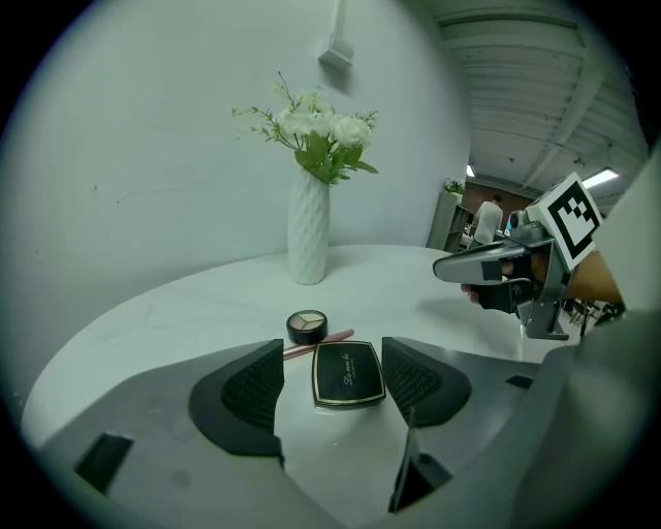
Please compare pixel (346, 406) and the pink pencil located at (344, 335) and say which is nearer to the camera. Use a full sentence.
Of pixel (346, 406) and the pink pencil located at (344, 335), the shallower in depth is pixel (346, 406).

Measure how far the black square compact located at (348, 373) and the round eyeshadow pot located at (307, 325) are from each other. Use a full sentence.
In the real scene, the black square compact located at (348, 373) and the round eyeshadow pot located at (307, 325) are separated by 6.8 cm, point to point.

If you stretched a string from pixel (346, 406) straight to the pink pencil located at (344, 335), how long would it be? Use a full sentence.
distance from pixel (346, 406) to the pink pencil located at (344, 335) is roughly 8.7 cm

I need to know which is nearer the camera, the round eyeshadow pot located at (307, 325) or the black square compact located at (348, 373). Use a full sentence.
In this photo, of the round eyeshadow pot located at (307, 325) and the black square compact located at (348, 373), the one closer to the camera is the black square compact.

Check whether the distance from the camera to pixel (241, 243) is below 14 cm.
No.

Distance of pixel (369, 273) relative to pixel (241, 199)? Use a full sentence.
In the real scene, pixel (241, 199) and pixel (369, 273) are separated by 32.6 cm, point to point.

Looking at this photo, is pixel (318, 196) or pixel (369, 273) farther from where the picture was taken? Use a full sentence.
Comparing pixel (369, 273) and pixel (318, 196), the more distant object is pixel (369, 273).

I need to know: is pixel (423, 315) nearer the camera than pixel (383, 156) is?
Yes.

